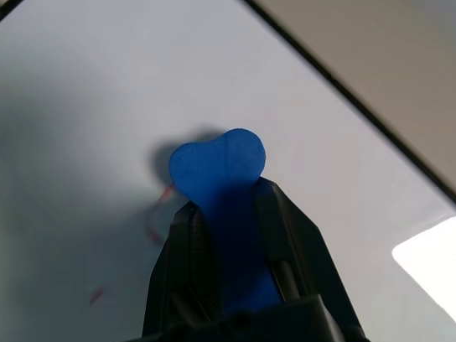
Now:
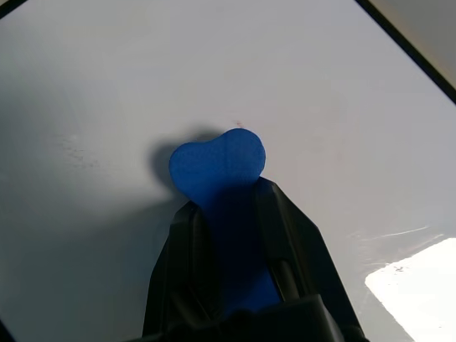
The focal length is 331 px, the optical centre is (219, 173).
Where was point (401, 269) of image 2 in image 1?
hidden
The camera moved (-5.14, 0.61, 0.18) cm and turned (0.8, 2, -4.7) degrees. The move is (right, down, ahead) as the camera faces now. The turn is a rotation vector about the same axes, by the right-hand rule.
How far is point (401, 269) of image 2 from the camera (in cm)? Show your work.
In image 1: hidden, so can't triangulate
Depth by eye ≈ 16.2 cm
